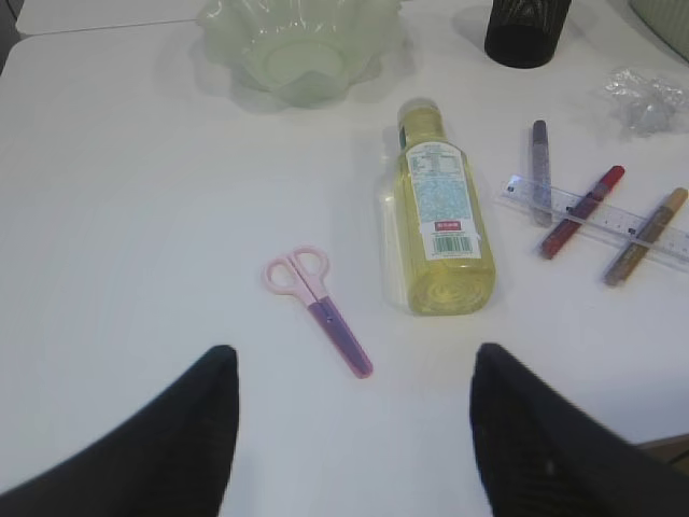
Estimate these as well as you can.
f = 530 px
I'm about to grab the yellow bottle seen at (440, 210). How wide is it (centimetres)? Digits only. 6.0
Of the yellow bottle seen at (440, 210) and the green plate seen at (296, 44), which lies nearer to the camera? yellow bottle
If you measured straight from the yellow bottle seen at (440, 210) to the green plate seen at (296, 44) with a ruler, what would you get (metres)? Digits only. 0.348
